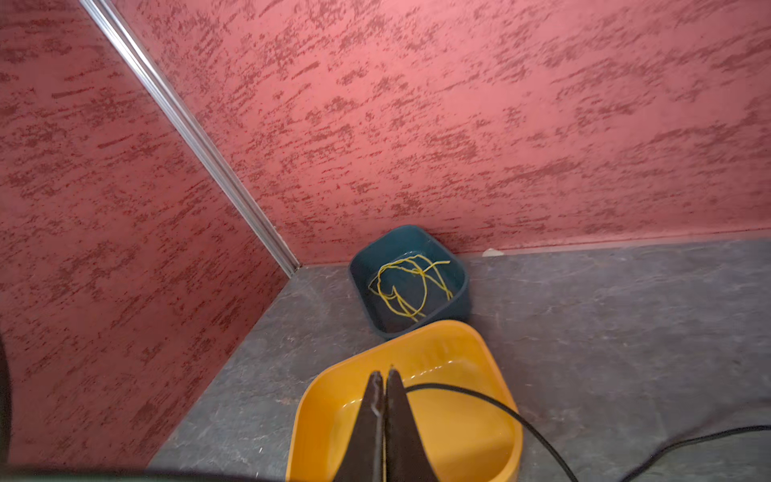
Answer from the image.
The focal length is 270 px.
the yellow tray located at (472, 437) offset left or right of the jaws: right 10.2 centimetres
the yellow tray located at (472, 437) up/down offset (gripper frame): down 23.0 centimetres
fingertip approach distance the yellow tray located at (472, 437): 10.7 centimetres
